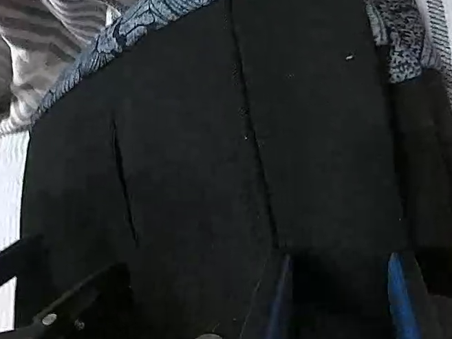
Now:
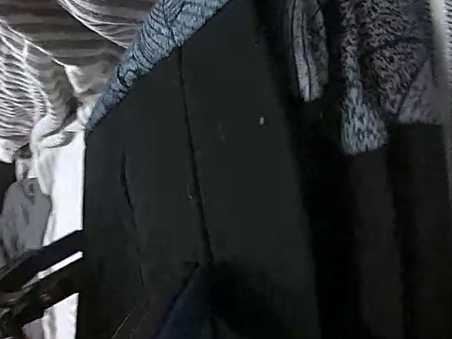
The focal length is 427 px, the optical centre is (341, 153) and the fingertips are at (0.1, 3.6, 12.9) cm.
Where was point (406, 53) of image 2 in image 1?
[414, 18]
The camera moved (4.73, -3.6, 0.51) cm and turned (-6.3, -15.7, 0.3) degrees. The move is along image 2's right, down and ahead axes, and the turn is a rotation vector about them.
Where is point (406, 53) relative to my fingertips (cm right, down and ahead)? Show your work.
Match in image 1: (414, 18)
Lens distortion: small
Corrected for the turn = (414, 18) rotated by (6.3, 15.7, -0.3) degrees = (550, -52)
Disparity in x = 550 - 406 = 144 px
Pixels from centre = 550 - 341 = 209 px
Depth = (focal length * move right - pixels from centre * move ahead) / disparity = (427 * 4.73 - 209 * 0.51) / 144 = (2019.71 - 106.59) / 144 = 1913.12 / 144 = 13.3 cm
Right of the camera = (x - centre x) * depth / focal length = (406 - 341) * 13.3 / 427 = 2.0 cm
Down from the camera = (y - centre y) * depth / focal length = (53 - 153) * 13.3 / 427 = -3.1 cm
From the fingertips = (right, down, depth) - fingertips = (2.0, -3.1, 13.3) - (0.1, 3.6, 12.9) = (1.9, -6.7, 0.4) cm
Would the fingertips close on that exact spot? no
